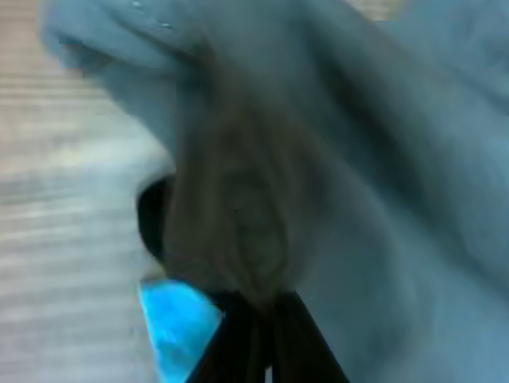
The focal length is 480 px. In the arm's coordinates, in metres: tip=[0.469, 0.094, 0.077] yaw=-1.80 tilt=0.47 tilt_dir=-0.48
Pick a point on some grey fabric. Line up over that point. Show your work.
Grey fabric: at (418, 174)
Spot straight below the gripper: (239, 243)
Error right in the picture ≈ 0.067 m
Error up in the picture ≈ 0.026 m
Picture right, in the arm's axes = (cos(yaw), sin(yaw)) = (cos(-1.80), sin(-1.80)) = (-0.227, -0.974)
Picture up, in the arm's axes = (-sin(yaw), cos(yaw)) = (0.974, -0.227)
Move = error right × picture right + error up × picture up = 0.067 × (-0.227, -0.974) + 0.026 × (0.974, -0.227) = (0.010, -0.071) m
New position = tip + move = (0.469, 0.094) + (0.010, -0.071) = (0.479, 0.023) m
Length of the move = √(0.010² + (-0.071)²) = 0.072 m
Lined up before moving (within 0.02 m)? 0.072 ≥ 0.02, so no
